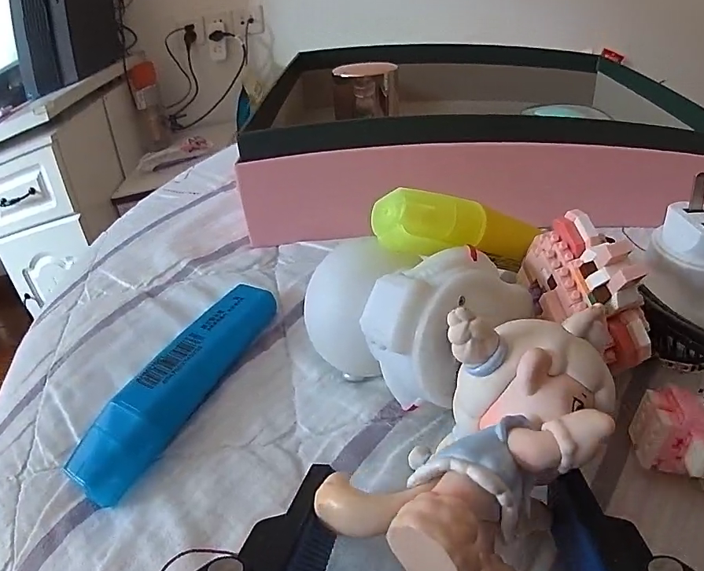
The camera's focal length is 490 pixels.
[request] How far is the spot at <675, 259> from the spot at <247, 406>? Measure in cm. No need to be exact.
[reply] 16
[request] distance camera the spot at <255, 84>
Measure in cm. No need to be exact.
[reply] 127
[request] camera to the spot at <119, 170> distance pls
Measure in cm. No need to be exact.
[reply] 114
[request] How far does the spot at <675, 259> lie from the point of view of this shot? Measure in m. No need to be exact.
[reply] 0.14
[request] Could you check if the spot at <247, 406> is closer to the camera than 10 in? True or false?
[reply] true
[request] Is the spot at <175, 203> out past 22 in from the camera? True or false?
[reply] false
